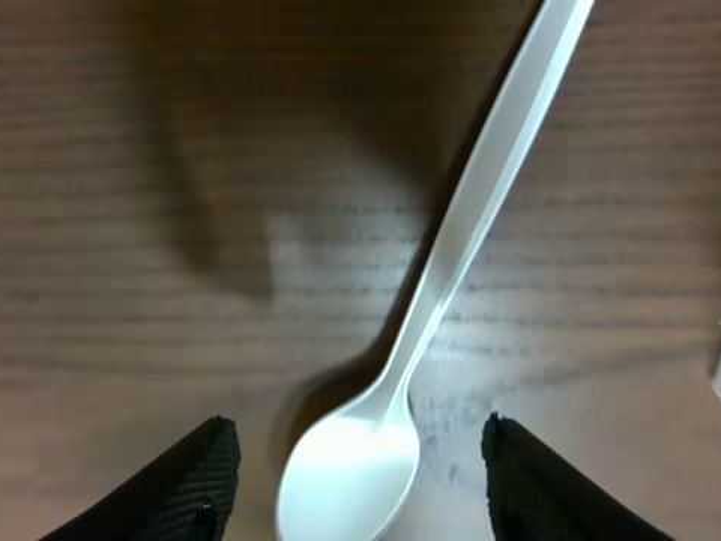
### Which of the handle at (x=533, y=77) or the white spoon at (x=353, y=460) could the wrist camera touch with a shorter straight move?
the handle

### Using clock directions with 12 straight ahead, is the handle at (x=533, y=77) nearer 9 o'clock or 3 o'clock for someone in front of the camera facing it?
9 o'clock

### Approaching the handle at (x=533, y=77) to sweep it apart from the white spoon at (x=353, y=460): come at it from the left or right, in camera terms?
left

